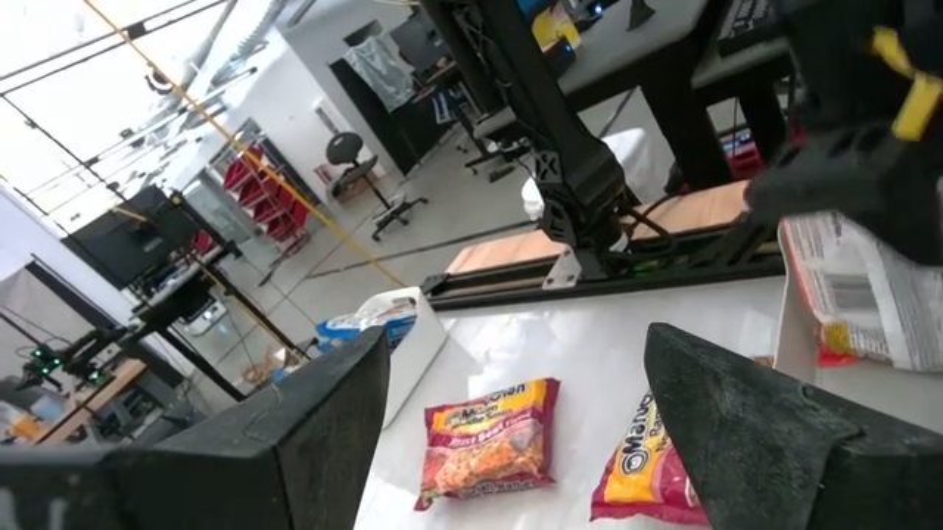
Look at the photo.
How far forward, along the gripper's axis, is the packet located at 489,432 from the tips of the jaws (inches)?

10.0 in or so.

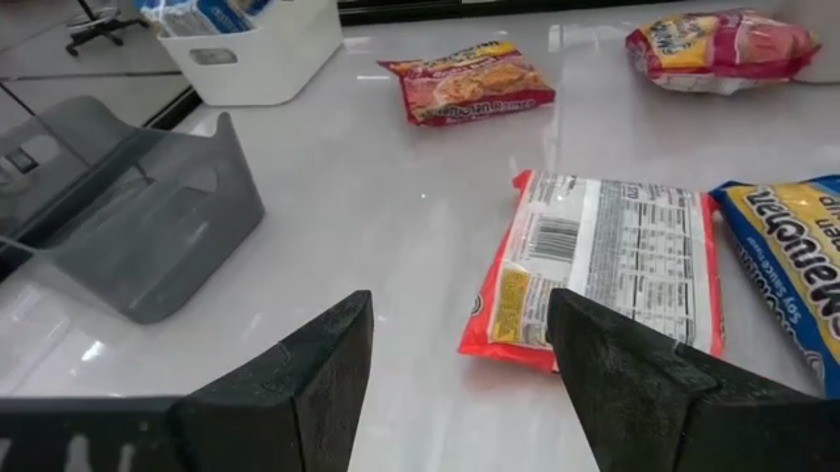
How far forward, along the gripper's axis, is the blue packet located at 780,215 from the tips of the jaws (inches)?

4.3 in or so.

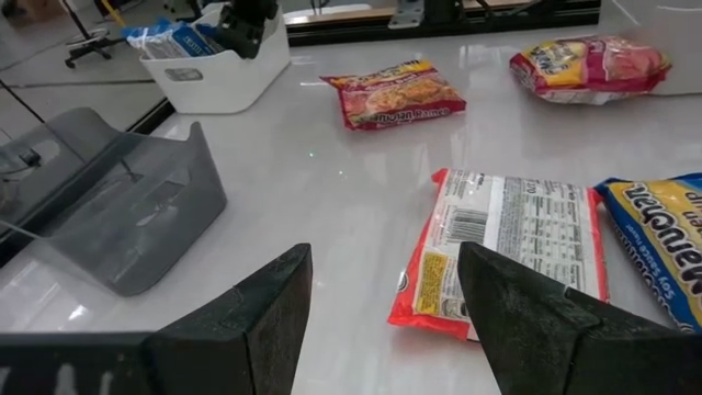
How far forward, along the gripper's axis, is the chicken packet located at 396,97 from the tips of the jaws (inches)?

11.6 in or so.

